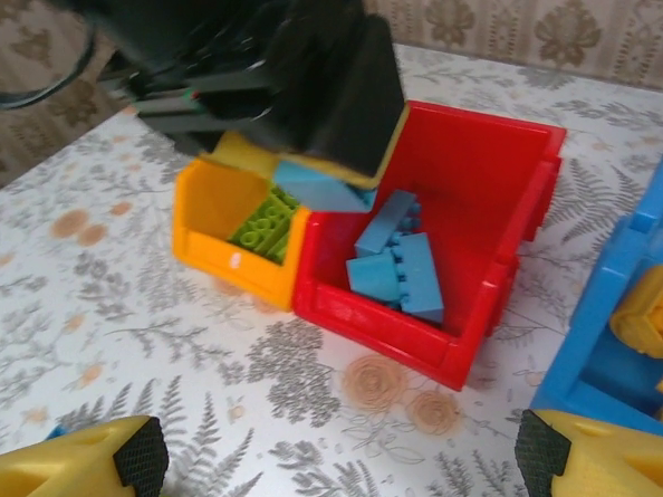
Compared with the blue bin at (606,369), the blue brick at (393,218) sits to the left in the photo.
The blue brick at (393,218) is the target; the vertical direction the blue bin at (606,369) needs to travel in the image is up.
